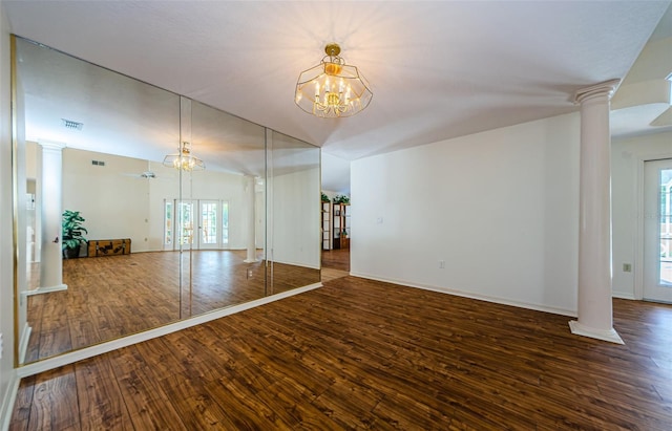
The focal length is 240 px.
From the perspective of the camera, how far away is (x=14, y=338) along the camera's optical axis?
1.79 m

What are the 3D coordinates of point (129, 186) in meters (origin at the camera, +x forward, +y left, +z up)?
(2.90, 2.55, 0.36)

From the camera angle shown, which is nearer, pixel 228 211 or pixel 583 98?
pixel 583 98

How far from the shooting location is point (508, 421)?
1465mm

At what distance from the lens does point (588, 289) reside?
260cm

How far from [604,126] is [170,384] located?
15.7ft

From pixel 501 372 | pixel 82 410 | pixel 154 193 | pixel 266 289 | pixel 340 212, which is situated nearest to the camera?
pixel 82 410

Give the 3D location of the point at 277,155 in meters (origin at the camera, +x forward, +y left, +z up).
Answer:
(4.14, 1.02, 1.05)

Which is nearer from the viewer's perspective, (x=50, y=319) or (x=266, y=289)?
(x=50, y=319)

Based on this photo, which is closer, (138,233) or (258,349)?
(258,349)

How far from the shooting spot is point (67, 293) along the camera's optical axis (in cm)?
236

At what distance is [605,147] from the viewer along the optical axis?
2.54m

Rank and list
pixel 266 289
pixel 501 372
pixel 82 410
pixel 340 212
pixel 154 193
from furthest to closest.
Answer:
1. pixel 340 212
2. pixel 266 289
3. pixel 154 193
4. pixel 501 372
5. pixel 82 410

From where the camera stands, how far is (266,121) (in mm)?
3443

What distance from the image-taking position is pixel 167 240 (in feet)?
10.6

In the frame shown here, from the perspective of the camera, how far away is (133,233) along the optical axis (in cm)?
320

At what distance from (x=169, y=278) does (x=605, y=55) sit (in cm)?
529

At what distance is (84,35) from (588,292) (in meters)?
5.32

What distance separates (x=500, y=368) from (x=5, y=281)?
376cm

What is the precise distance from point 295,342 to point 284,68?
8.78 feet

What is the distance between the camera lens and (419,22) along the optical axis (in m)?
1.67

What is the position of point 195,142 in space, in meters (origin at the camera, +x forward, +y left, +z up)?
(3.16, 1.88, 0.99)

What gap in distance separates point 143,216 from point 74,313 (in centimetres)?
121
